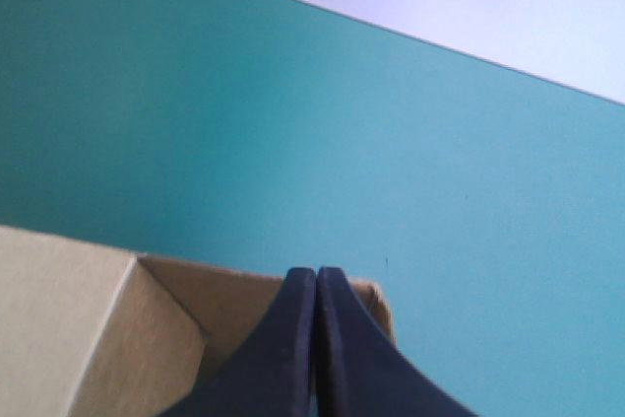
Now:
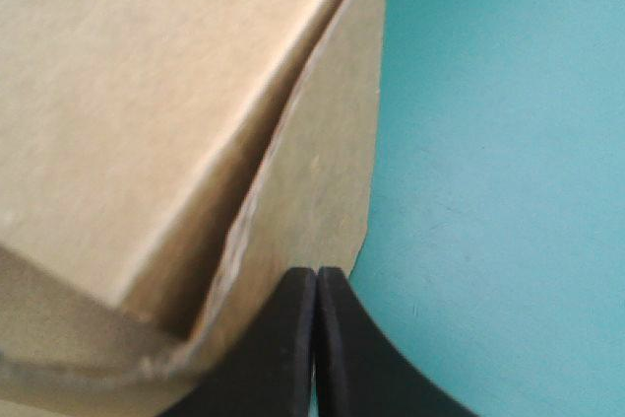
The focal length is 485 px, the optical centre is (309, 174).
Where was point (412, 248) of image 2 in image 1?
hidden
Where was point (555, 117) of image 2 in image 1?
[324, 254]
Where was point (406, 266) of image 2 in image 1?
hidden
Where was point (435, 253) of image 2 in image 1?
hidden
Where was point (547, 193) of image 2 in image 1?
hidden
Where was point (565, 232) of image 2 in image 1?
hidden
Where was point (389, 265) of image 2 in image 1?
hidden
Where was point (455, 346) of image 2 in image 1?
out of view
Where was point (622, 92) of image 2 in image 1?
[360, 228]
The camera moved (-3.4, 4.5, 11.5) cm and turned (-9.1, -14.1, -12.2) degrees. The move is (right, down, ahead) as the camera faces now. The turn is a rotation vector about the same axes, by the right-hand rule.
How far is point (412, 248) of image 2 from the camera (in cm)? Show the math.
In image 1: hidden, so can't triangulate
Estimated depth ≈ 26.0 cm
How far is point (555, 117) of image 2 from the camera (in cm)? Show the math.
In image 1: (324, 254)
Lens distortion: small
Corrected for the turn = (324, 254) rotated by (9.1, 14.1, 12.2) degrees = (435, 192)
Shift in x = 435 - 555 = -120 px
Pixels from centre = 435 - 309 = 126 px
Depth = (focal length × move right - pixels from centre × move ahead) / shift = (485 × (-3.4) - 126 × 11.5) / (-120) = (-1649 - 1449) / (-120) = -3098 / (-120) = 25.8 cm
